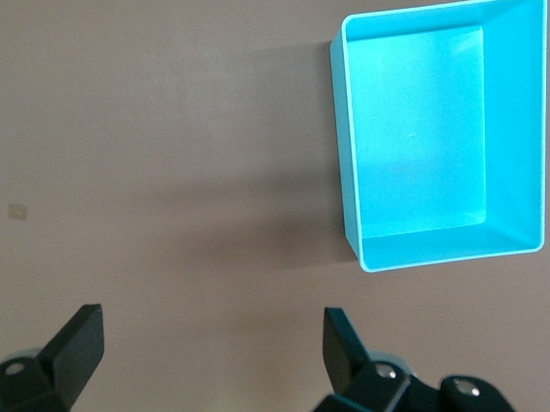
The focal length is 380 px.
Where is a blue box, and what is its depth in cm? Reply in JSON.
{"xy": [440, 84], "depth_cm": 55.3}
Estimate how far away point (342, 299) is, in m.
0.592
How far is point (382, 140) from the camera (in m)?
0.564
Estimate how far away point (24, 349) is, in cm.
59.8
